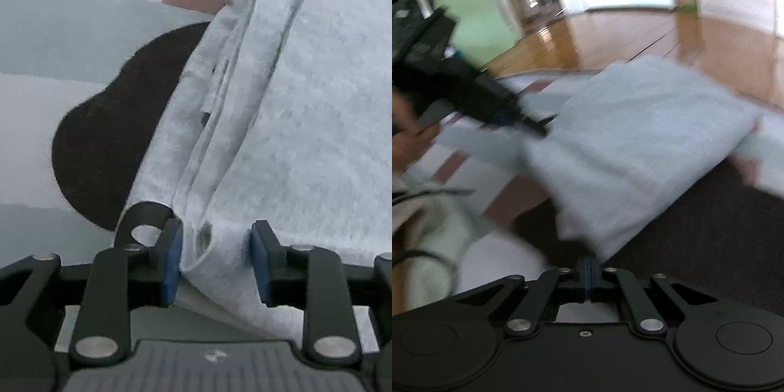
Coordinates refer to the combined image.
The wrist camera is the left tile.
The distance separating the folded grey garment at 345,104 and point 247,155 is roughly 66 mm.
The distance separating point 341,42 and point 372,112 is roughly 43 mm.
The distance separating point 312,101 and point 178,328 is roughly 124 mm.
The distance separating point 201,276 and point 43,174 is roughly 86 mm.
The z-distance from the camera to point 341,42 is 200 mm.
